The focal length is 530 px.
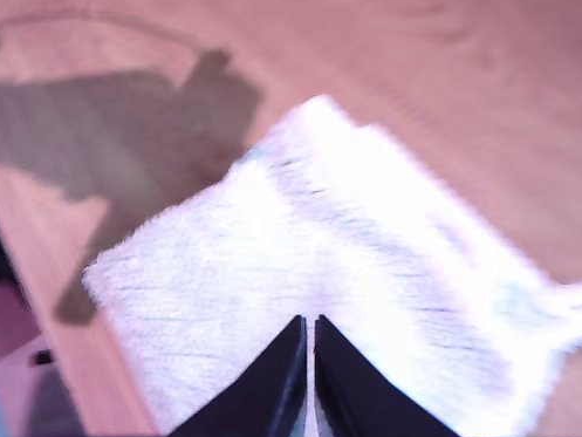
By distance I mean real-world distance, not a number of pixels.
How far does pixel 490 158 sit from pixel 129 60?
230 mm

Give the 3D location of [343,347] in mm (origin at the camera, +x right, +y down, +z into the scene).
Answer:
(11, 27, 110)

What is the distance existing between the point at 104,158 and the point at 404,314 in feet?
0.606

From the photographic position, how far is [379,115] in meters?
0.292

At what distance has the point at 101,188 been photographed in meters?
0.284

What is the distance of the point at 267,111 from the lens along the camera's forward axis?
0.995 ft

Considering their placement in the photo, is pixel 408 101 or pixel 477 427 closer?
pixel 477 427

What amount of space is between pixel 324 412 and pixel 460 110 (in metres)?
0.223

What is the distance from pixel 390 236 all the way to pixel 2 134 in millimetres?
236

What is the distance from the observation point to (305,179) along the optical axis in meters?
0.248

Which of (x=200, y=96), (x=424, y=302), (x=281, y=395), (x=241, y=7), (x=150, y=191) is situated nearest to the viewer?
(x=281, y=395)

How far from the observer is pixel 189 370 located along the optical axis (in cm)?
20.2

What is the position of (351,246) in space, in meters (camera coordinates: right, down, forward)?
(0.027, 0.012, 0.234)

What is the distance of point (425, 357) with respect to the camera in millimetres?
201

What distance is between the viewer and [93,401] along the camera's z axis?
216mm

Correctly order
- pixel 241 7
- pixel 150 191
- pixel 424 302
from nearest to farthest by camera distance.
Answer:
pixel 424 302 → pixel 150 191 → pixel 241 7

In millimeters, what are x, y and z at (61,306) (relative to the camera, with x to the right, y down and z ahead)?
(-104, 40, 244)

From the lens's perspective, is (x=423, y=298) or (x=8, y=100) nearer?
(x=423, y=298)

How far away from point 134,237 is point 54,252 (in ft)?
0.188

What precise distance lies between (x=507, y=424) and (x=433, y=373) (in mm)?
30

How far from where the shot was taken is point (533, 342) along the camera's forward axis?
206 millimetres

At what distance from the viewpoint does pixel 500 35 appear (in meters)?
0.320

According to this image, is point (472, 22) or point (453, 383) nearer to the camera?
point (453, 383)
